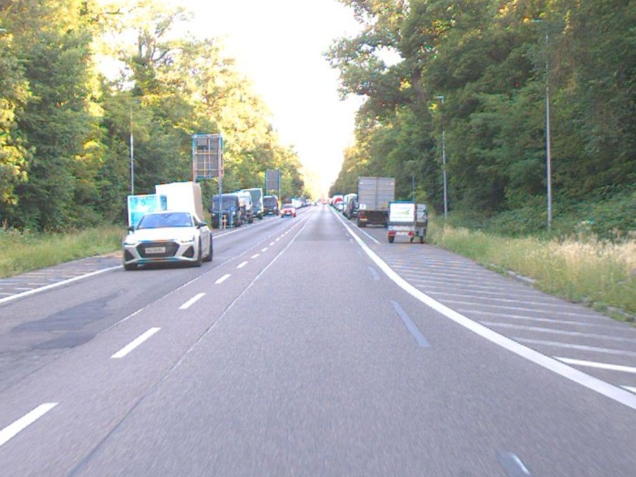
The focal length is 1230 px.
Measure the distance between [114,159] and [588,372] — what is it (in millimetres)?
68488

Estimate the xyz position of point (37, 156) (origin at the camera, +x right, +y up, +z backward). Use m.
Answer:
(-13.44, 3.75, -59.33)

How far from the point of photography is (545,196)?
55.4 m

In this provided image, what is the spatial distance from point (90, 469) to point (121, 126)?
225 ft

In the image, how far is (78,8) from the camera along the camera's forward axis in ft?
218

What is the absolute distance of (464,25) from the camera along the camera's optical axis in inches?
2612

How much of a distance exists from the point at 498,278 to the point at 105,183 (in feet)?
147

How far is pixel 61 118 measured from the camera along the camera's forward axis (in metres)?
59.7

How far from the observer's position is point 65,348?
44.8ft

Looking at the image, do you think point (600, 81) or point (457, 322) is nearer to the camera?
point (457, 322)

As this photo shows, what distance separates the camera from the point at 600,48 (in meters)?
43.3

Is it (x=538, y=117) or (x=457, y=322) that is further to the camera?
(x=538, y=117)

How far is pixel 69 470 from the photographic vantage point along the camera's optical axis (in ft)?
23.5

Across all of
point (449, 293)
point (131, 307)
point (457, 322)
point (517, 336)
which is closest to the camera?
point (517, 336)

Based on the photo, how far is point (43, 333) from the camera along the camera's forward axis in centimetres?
1549

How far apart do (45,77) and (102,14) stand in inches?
541

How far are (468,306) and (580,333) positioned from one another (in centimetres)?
409

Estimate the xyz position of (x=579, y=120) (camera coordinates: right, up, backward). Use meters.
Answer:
(9.39, 4.05, -43.93)

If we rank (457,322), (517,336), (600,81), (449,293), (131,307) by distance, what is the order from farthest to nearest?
(600,81), (449,293), (131,307), (457,322), (517,336)

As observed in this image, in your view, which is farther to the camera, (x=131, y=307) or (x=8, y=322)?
(x=131, y=307)

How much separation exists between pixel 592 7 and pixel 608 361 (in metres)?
33.2

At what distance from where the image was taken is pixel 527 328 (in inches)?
614

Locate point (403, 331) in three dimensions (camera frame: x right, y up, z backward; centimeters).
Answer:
(105, -108, -1504)
